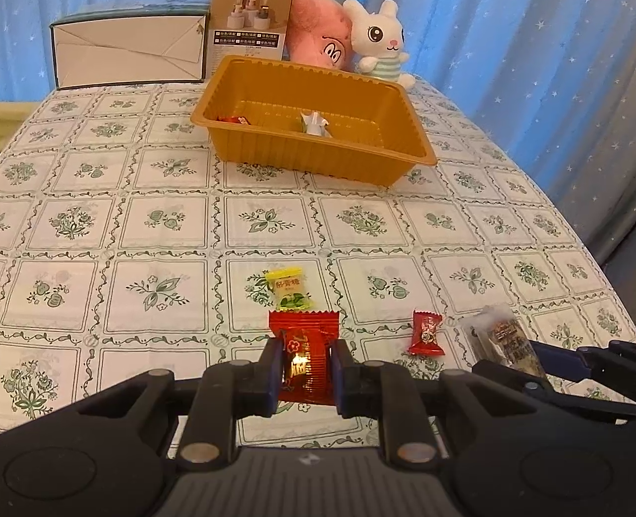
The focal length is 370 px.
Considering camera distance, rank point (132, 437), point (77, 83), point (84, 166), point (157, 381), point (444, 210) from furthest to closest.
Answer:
point (77, 83)
point (444, 210)
point (84, 166)
point (157, 381)
point (132, 437)

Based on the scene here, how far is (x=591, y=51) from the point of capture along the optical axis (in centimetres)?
72.9

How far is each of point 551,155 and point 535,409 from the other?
127.8 centimetres

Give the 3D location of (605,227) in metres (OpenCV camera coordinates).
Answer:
(1.084, -0.115, 1.078)

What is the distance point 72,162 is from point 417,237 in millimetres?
417

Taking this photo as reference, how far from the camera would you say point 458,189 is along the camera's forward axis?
0.483 meters

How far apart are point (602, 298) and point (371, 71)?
0.532m

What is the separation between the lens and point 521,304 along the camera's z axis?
356 mm

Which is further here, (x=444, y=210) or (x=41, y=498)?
(x=444, y=210)

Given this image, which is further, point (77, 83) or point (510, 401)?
point (77, 83)

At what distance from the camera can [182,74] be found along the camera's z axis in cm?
54.0

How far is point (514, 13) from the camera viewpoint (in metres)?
0.707

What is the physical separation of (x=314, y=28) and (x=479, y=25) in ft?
1.649

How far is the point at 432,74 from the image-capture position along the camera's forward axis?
0.879 m

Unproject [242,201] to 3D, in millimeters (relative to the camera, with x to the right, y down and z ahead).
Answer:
(-79, -59, 377)

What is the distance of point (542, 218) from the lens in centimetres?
48.7

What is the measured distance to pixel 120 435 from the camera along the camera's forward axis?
2.34 inches

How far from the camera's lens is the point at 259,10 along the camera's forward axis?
0.506 meters

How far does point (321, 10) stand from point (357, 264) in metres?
0.495

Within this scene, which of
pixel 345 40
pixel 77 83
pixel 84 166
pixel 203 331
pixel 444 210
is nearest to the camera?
pixel 203 331

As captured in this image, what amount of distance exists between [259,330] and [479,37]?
3.064 feet

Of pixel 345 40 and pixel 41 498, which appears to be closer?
pixel 41 498

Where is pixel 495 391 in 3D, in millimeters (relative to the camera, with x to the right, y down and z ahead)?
(45, 33, 81)
